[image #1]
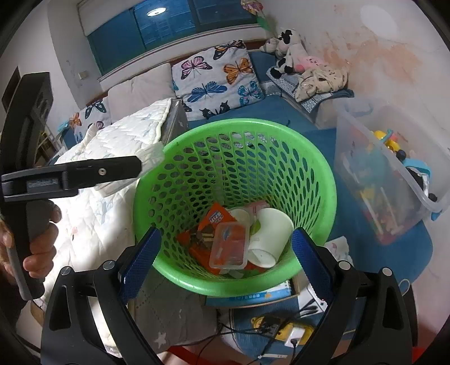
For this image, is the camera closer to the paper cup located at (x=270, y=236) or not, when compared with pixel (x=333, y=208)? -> no
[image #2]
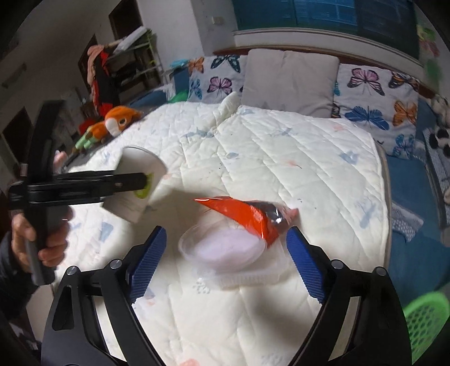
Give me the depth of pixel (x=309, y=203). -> 21.9 cm
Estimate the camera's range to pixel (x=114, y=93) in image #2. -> 122.2 cm
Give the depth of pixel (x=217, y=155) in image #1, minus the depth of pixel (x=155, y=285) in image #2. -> 15.6 cm
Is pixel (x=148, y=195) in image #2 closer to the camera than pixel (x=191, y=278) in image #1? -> no
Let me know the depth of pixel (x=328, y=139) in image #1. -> 66.3 cm
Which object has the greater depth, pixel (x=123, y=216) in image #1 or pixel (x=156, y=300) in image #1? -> pixel (x=123, y=216) in image #1
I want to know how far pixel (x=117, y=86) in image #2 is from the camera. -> 125.7 cm
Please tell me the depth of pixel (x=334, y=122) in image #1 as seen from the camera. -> 68.4 cm
